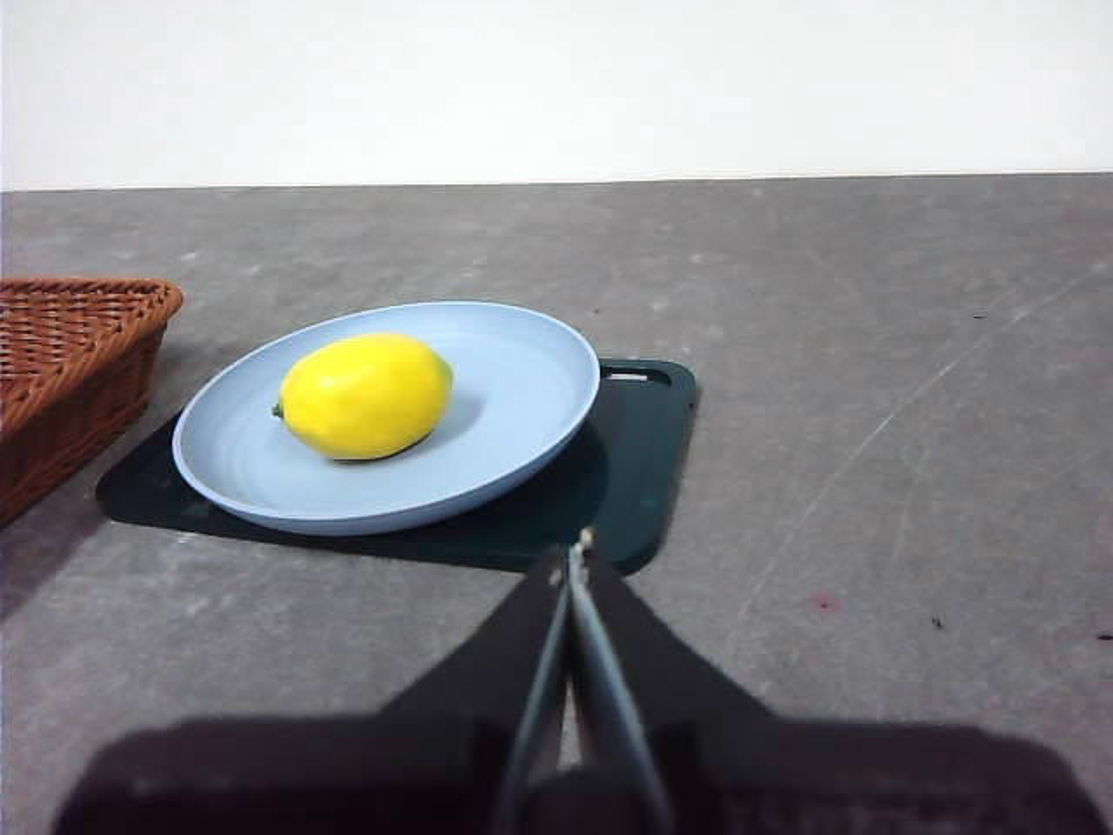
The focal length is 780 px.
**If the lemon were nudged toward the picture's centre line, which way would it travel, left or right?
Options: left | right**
right

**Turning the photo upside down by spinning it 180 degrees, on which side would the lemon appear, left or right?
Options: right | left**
right

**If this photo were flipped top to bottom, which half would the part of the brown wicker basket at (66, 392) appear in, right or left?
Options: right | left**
left

